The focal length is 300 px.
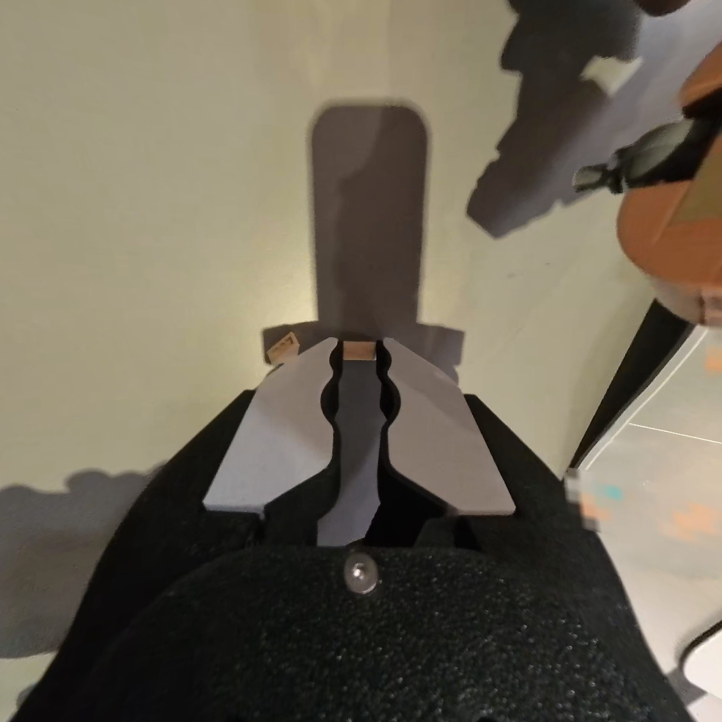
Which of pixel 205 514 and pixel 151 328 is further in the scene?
pixel 151 328

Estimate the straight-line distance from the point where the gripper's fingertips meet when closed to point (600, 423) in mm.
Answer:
139

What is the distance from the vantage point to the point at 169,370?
0.489ft

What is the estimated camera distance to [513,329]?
0.486 ft

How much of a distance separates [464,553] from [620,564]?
22.6cm

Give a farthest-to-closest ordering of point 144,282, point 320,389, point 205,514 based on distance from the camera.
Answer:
1. point 144,282
2. point 320,389
3. point 205,514

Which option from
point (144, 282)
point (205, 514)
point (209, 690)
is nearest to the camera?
point (209, 690)

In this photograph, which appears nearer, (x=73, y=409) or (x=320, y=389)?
(x=320, y=389)

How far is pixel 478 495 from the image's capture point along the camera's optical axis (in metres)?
0.067

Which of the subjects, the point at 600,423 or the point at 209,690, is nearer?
the point at 209,690

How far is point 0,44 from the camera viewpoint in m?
0.110

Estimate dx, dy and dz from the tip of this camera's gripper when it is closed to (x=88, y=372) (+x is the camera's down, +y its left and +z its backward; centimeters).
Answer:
(1.4, 13.3, -0.3)

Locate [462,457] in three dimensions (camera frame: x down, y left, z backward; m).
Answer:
(0.024, -0.025, -0.075)

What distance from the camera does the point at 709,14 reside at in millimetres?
114

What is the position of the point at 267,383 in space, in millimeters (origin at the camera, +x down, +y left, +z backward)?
(7, 30, -98)

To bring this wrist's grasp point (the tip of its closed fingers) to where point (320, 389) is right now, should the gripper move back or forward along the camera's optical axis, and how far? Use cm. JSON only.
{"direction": "back", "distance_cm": 4.9}

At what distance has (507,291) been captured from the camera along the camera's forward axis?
5.61 inches

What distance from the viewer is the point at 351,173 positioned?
4.98 inches

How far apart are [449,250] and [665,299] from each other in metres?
0.096

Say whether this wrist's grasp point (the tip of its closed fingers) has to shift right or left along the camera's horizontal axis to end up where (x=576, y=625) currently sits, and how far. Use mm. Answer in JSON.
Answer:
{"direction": "right", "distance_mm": 32}

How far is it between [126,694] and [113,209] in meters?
0.157

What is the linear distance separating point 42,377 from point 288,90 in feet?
0.566

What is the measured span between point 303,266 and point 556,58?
0.127m

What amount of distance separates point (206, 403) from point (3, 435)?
0.350 feet

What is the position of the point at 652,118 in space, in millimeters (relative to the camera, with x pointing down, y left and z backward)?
(-99, -119, -123)

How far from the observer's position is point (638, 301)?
0.145m

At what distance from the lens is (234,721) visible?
0.122 feet
